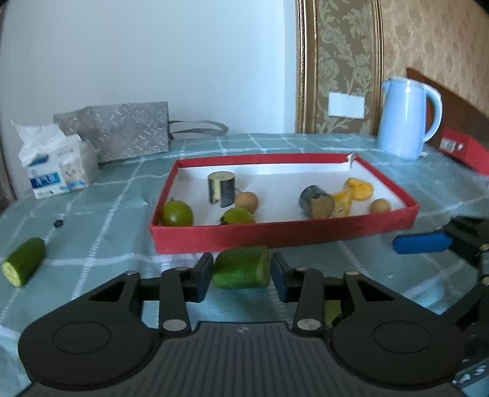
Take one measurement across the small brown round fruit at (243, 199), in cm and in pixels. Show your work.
Actual span ≈ 2.9 cm
Edges: (236, 196), (258, 205)
Span in the image = √((258 - 236)² + (205 - 196)²) = 24 px
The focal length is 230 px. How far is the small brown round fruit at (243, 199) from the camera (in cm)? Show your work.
Distance = focal length × actual span / span in the image = 230 × 2.9 / 24 = 27.8 cm
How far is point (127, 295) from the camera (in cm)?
7.3
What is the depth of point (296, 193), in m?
0.322
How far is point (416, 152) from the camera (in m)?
0.526
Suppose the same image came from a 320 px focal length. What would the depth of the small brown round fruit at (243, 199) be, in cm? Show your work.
Distance = focal length × actual span / span in the image = 320 × 2.9 / 24 = 38.7 cm
